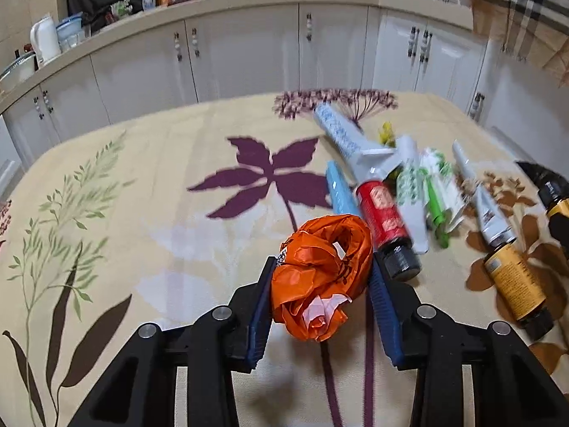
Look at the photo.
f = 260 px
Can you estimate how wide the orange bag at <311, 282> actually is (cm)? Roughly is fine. 4
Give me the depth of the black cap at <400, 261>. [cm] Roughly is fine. 14
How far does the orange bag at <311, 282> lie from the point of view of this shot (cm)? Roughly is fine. 10
